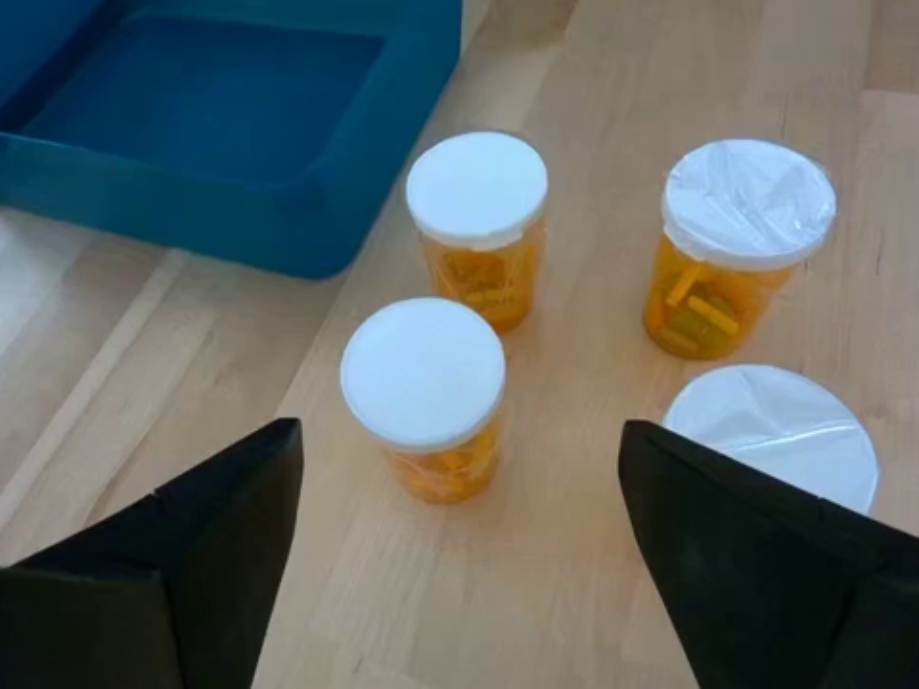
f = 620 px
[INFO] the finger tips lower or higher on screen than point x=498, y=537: higher
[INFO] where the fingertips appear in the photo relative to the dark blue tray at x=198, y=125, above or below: below
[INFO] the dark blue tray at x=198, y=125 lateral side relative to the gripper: left
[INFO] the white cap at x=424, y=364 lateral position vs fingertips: left: 0.4 centimeters
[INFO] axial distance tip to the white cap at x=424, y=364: 6.1 centimeters
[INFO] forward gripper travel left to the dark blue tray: 27.0 centimeters
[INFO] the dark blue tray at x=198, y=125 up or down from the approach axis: up
